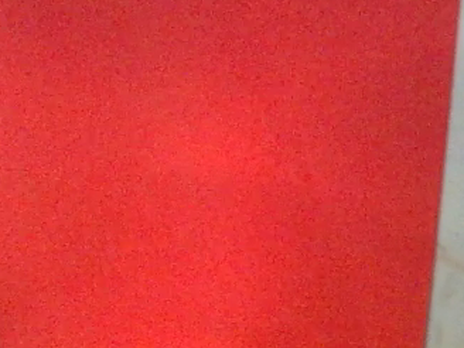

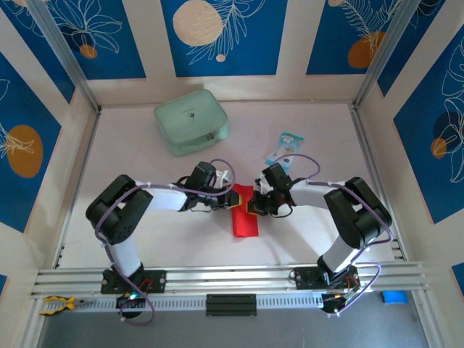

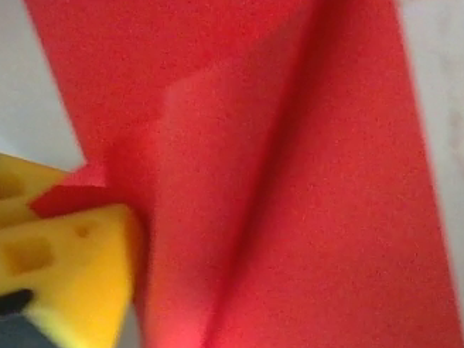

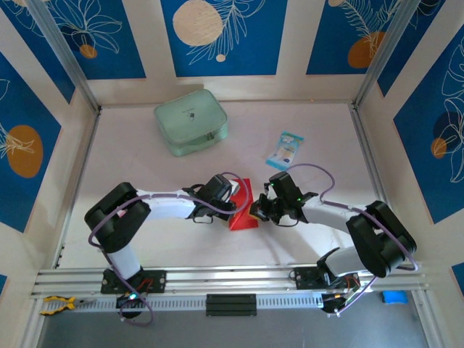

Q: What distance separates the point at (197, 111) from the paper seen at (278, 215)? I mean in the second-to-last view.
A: Somewhere around 0.026 metres.
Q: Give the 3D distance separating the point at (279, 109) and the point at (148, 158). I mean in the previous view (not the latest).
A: Just about 0.044 metres.
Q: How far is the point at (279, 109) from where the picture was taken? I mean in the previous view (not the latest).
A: Its depth is about 0.100 metres.
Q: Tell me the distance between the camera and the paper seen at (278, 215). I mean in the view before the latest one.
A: It's roughly 0.109 metres from the lens.
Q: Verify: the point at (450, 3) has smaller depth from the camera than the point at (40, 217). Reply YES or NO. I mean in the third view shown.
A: YES
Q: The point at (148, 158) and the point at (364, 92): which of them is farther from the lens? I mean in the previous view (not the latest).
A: I think the point at (148, 158).
